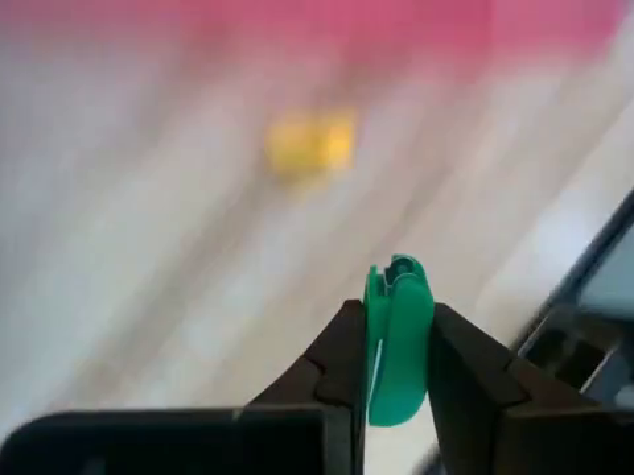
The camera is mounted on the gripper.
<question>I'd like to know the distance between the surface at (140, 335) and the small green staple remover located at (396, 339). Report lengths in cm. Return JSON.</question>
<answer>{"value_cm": 14.1}</answer>
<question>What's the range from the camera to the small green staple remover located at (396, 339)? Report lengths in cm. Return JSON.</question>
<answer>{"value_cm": 8.9}</answer>
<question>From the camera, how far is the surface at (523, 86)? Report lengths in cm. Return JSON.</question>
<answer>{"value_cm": 21.0}</answer>
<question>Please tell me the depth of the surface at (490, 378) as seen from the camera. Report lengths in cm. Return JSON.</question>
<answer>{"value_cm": 6.5}</answer>
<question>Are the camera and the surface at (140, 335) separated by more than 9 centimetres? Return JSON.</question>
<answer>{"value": true}</answer>
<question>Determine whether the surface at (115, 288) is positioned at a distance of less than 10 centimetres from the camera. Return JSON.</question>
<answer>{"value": false}</answer>
